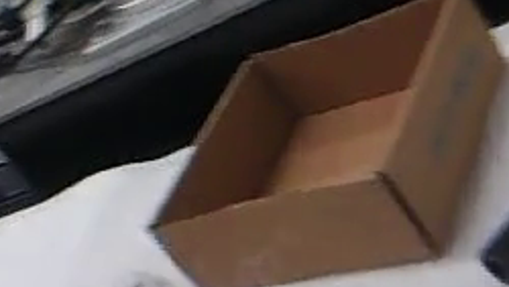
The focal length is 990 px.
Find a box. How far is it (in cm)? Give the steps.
Pixel: (336, 161)
Endpoints: (156, 224), (494, 104)
Size in pixels = √((494 - 156)² + (224 - 104)²) = 359 px
Real size ≈ 18.3 cm
Depth = focal length · real size / size in pixels = 990 · 18.3 / 359 = 50.5 cm
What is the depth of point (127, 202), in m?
0.67
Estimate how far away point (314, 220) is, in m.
0.45
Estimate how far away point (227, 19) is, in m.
0.69
